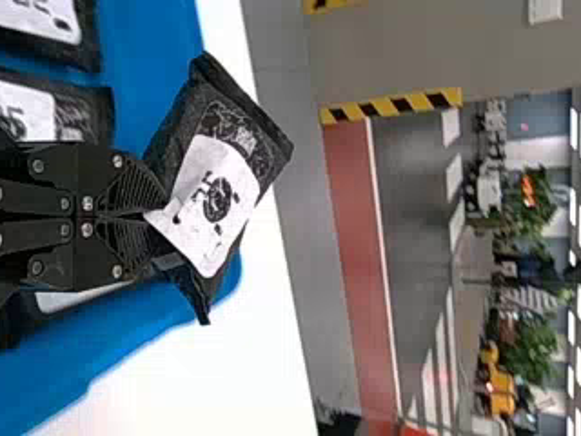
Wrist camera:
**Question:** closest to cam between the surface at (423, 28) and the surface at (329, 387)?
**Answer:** surface at (423, 28)

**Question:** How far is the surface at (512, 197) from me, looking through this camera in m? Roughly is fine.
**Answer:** 9.0

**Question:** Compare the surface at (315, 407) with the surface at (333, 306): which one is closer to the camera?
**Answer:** surface at (315, 407)

